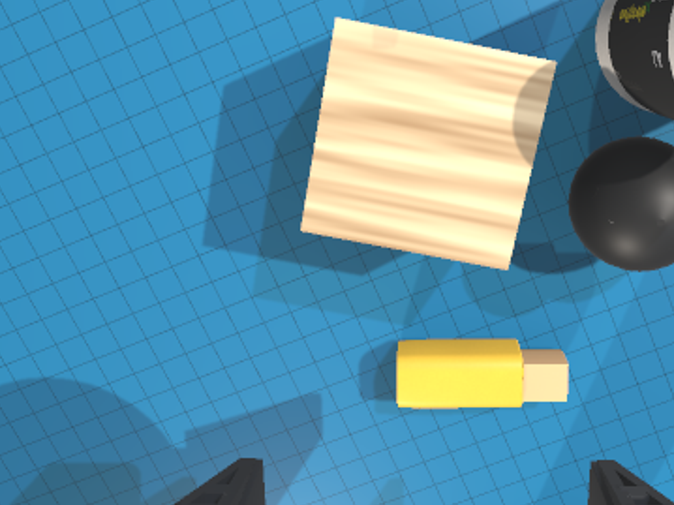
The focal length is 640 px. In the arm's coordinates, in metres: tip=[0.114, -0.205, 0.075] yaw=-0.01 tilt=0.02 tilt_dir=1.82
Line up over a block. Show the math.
Block: at (425, 143)
Going straight down, the gripper lands at: (427, 305)
Error right in the picture: about -0.001 m
Error up in the picture: about 0.064 m
Picture right, in the arm's axes = (cos(yaw), sin(yaw)) = (cos(-0.01), sin(-0.01)) = (1.000, -0.010)
Picture up, in the arm's axes = (-sin(yaw), cos(yaw)) = (0.010, 1.000)
Move = error right * picture right + error up * picture up = -0.001 * (1.000, -0.010) + 0.064 * (0.010, 1.000) = (0.000, 0.064) m
New position = tip + move = (0.114, -0.205) + (0.000, 0.064) = (0.114, -0.141) m
Length of the move = sqrt(0.000^2 + 0.064^2) = 0.064 m
Lined up already (within 0.02 m)? 0.064 >= 0.02, so no
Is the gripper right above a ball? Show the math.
Ball: at (639, 203)
Going straight down, the gripper lands at: (427, 305)
Error right in the picture: about 0.057 m
Error up in the picture: about 0.046 m
Picture right, in the arm's axes = (cos(yaw), sin(yaw)) = (cos(-0.01), sin(-0.01)) = (1.000, -0.010)
Picture up, in the arm's axes = (-sin(yaw), cos(yaw)) = (0.010, 1.000)
Move = error right * picture right + error up * picture up = 0.057 * (1.000, -0.010) + 0.046 * (0.010, 1.000) = (0.057, 0.045) m
New position = tip + move = (0.114, -0.205) + (0.057, 0.045) = (0.171, -0.160) m
Length of the move = sqrt(0.057^2 + 0.045^2) = 0.073 m
Lined up (within 0.02 m)? 0.073 >= 0.02, so no
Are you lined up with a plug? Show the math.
Plug: at (477, 374)
Going straight down, the gripper lands at: (427, 305)
Error right in the picture: about 0.016 m
Error up in the picture: about -0.016 m
Picture right, in the arm's axes = (cos(yaw), sin(yaw)) = (cos(-0.01), sin(-0.01)) = (1.000, -0.010)
Picture up, in the arm's axes = (-sin(yaw), cos(yaw)) = (0.010, 1.000)
Move = error right * picture right + error up * picture up = 0.016 * (1.000, -0.010) + (-0.016) * (0.010, 1.000) = (0.016, -0.016) m
New position = tip + move = (0.114, -0.205) + (0.016, -0.016) = (0.130, -0.221) m
Length of the move = sqrt(0.016^2 + (-0.016)^2) = 0.023 m
Lined up (within 0.02 m)? 0.023 >= 0.02, so no
